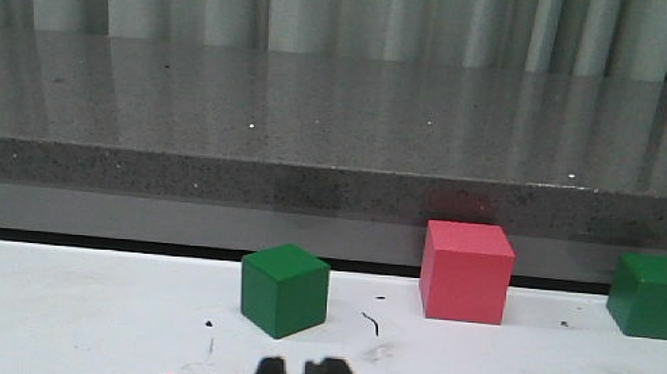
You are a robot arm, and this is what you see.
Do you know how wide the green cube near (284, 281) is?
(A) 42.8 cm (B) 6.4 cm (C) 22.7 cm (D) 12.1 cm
(B) 6.4 cm
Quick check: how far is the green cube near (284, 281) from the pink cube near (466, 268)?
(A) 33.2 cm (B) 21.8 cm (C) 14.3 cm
(C) 14.3 cm
